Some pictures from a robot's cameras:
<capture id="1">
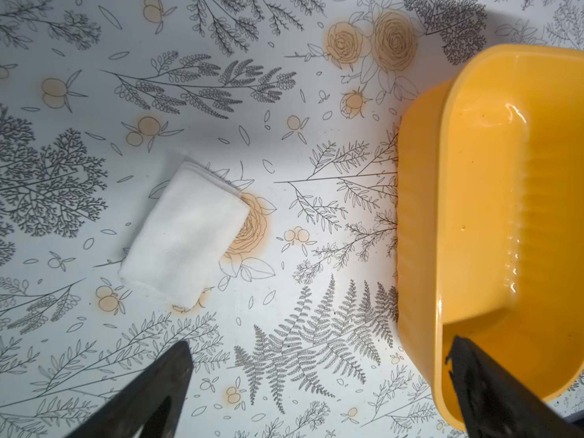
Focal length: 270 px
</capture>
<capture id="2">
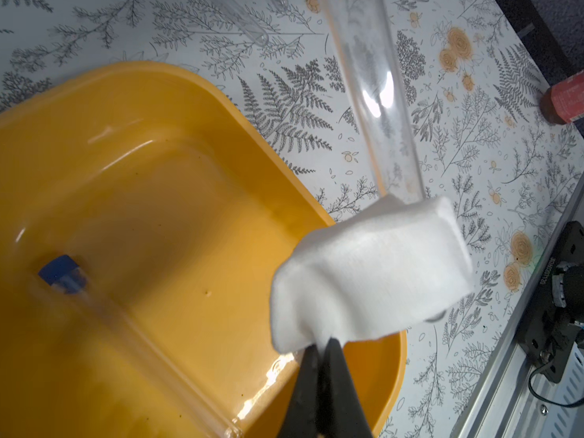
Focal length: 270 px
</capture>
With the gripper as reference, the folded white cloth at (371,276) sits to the right.
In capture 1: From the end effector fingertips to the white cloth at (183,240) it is 11.3 cm.
